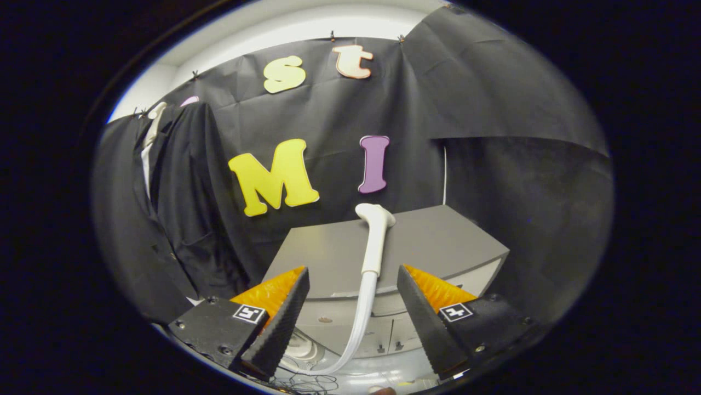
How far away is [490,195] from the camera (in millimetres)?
490

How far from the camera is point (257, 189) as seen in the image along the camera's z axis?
68.8cm

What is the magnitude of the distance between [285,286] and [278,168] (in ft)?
2.254

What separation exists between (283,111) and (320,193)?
46.0cm

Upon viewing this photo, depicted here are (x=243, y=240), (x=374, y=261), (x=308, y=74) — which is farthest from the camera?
(x=308, y=74)

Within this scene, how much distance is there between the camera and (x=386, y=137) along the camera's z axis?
74.6 cm

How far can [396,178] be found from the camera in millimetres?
827

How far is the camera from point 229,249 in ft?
1.038

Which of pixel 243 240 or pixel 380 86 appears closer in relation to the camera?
pixel 243 240

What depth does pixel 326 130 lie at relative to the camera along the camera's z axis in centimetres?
69.3

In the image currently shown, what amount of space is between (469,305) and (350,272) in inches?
10.96

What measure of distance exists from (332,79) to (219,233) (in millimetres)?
795

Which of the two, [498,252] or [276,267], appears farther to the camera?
[276,267]

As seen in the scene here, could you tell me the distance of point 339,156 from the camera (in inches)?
29.23

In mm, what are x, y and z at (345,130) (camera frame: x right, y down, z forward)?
(-42, -345, 709)

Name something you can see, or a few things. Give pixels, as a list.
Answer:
- white shirt (146, 164)

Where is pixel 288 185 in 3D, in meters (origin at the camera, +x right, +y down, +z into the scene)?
(-0.291, -0.074, 0.725)

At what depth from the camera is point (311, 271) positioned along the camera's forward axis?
330 mm
